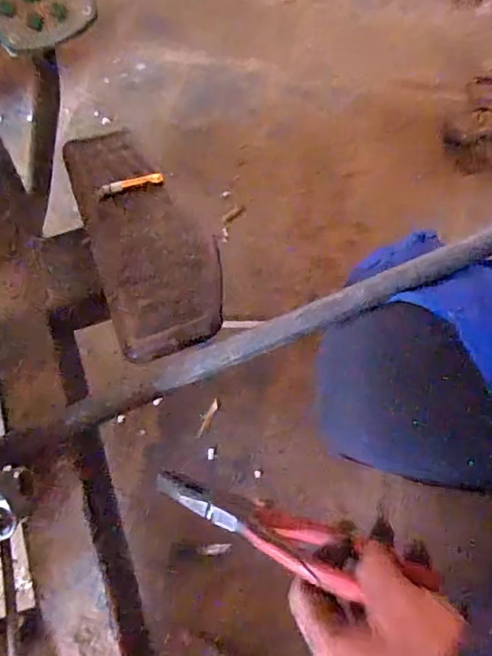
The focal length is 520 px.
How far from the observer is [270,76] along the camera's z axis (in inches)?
31.48

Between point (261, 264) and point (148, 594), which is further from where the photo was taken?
point (261, 264)

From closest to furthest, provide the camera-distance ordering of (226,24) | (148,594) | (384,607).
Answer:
(384,607) < (148,594) < (226,24)

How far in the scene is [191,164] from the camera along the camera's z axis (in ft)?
2.486

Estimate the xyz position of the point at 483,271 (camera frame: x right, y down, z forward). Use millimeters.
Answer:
(164, -38, 351)

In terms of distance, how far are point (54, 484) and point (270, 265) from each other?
1.429 ft

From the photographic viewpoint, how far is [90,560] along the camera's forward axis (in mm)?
340

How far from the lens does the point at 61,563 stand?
33.8 centimetres

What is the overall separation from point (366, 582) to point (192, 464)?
0.350 metres

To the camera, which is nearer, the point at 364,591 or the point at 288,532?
the point at 364,591

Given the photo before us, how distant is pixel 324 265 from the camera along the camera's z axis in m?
0.710

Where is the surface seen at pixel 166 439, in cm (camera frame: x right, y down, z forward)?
(-9.3, 13.2, 61.7)

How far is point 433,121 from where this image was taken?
76.2 cm

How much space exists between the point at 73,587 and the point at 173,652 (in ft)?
0.818

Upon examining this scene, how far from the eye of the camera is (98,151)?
0.452 m

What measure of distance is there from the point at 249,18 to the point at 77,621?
0.861 meters

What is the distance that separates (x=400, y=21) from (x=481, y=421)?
80.8 cm

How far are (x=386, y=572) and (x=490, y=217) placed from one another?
0.581 metres

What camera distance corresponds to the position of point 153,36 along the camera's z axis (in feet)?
2.845

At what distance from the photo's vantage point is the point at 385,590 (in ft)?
0.909

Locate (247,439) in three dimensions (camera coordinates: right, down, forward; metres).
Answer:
(0.003, 0.132, 0.612)

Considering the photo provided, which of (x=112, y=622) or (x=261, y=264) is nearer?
(x=112, y=622)

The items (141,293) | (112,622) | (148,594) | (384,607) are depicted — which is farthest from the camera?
(148,594)
